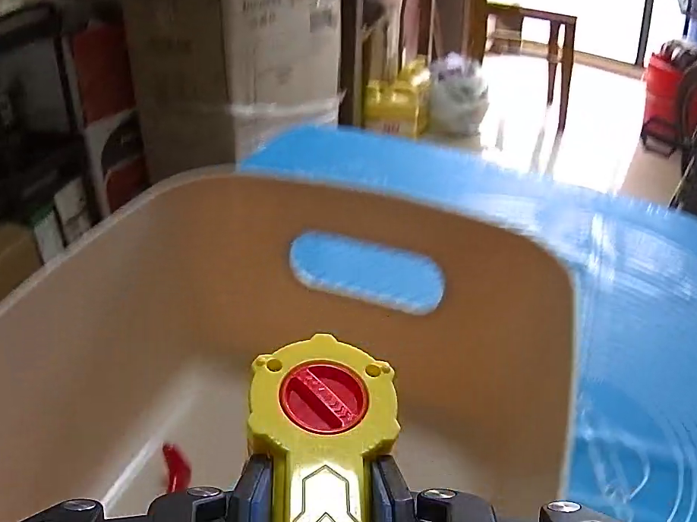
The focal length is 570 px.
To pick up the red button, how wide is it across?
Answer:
0.020 meters
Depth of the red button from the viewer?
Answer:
0.127 meters
